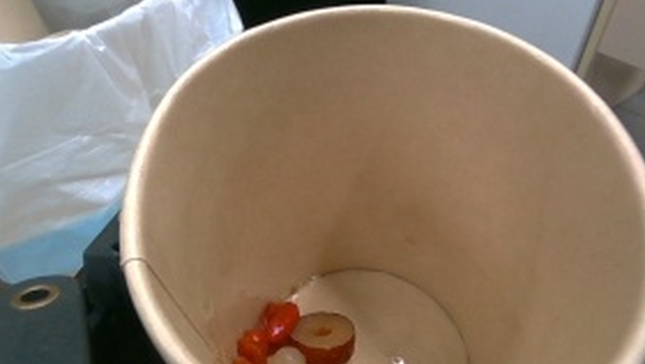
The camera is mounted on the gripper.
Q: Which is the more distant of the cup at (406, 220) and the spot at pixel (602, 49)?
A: The farther one is the spot at pixel (602, 49).
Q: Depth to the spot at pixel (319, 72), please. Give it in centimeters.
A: Around 10.3 cm.
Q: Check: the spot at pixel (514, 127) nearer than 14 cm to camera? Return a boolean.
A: True
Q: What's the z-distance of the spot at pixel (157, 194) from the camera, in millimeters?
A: Looks like 78 mm.
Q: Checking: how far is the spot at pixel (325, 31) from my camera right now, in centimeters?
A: I'd say 9.4 cm.
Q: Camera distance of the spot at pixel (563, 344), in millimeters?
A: The depth is 81 mm.
